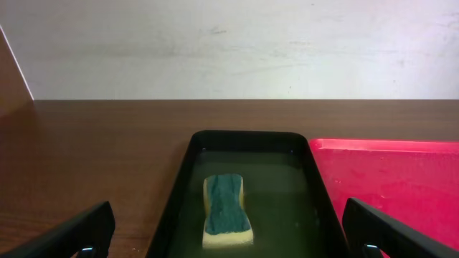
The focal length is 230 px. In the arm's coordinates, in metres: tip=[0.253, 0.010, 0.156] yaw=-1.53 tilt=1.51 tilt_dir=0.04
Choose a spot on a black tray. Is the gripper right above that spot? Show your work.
Black tray: pixel (289, 208)
Where the gripper would land: below the picture
Error right in the picture ~ 0.078 m
Error up in the picture ~ 0.145 m
Picture right, in the arm's axes = (cos(yaw), sin(yaw)) = (cos(-1.53), sin(-1.53)) = (0.041, -0.999)
Picture up, in the arm's axes = (-sin(yaw), cos(yaw)) = (0.999, 0.041)
Move = error right * picture right + error up * picture up = 0.078 * (0.041, -0.999) + 0.145 * (0.999, 0.041) = (0.148, -0.072) m
New position = tip + move = (0.253, 0.010) + (0.148, -0.072) = (0.401, -0.062) m
Distance to move = sqrt(0.148**2 + (-0.072)**2) = 0.165 m
Lined up (within 0.02 m)? 0.165 >= 0.02, so no
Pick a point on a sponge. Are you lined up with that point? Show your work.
Sponge: pixel (228, 232)
Where the gripper would land: below the picture
Error right in the picture ~ -0.001 m
Error up in the picture ~ 0.090 m
Picture right, in the arm's axes = (cos(yaw), sin(yaw)) = (cos(-1.53), sin(-1.53)) = (0.041, -0.999)
Picture up, in the arm's axes = (-sin(yaw), cos(yaw)) = (0.999, 0.041)
Move = error right * picture right + error up * picture up = -0.001 * (0.041, -0.999) + 0.090 * (0.999, 0.041) = (0.090, 0.005) m
New position = tip + move = (0.253, 0.010) + (0.090, 0.005) = (0.343, 0.015) m
Distance to move = sqrt(0.090**2 + 0.005**2) = 0.090 m
Lined up (within 0.02 m)? 0.090 >= 0.02, so no
